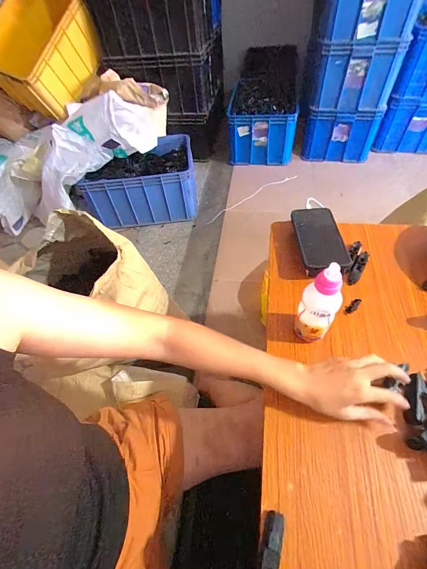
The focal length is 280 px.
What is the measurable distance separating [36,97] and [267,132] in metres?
1.42

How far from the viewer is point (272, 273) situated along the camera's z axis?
1.812ft

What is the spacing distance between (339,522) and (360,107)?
2.02 m

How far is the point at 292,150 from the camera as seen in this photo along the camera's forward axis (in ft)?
6.60

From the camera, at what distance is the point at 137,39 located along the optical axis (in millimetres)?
1630

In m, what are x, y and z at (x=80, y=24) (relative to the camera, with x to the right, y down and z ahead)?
(-0.819, -1.598, 1.742)

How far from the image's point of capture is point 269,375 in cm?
37.6

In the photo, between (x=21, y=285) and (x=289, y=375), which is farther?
(x=289, y=375)

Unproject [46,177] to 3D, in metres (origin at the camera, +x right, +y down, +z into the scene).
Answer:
(-0.883, -0.569, 1.500)

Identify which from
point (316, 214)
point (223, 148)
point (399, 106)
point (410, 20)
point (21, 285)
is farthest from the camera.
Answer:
point (223, 148)

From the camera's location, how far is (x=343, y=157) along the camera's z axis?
193.4 cm

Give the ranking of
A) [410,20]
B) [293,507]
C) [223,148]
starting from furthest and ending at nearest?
[223,148] → [410,20] → [293,507]

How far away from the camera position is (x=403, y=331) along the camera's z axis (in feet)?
1.53

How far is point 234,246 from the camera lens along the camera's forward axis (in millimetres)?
1564

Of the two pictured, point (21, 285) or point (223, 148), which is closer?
point (21, 285)

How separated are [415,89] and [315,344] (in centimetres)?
194.3

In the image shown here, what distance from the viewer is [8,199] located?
5.768ft

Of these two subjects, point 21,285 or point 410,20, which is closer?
point 21,285

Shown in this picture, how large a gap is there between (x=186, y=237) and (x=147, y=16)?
1.13 metres

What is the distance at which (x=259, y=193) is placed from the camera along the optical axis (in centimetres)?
180.1

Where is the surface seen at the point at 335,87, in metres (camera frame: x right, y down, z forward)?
(0.703, -1.133, 1.632)

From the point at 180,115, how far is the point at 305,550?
2.17 m

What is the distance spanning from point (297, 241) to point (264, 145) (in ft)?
5.27
